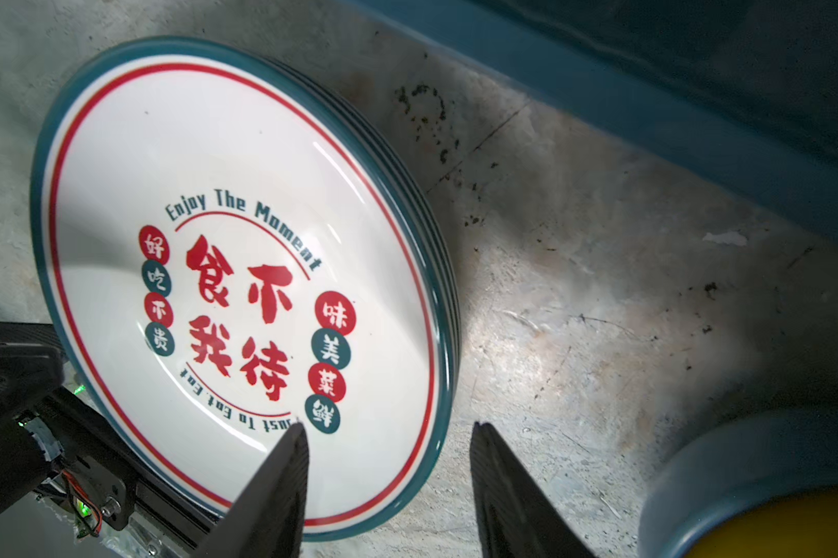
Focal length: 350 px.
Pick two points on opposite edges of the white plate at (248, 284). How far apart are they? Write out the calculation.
Actual size ≈ 19.3 cm
Edges: (77, 74), (410, 498)
Apparent size = √((410 − 77)² + (498 − 74)²) = 539 px
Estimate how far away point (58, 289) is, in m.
0.172
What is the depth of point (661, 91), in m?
0.049
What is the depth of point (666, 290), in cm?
12.1
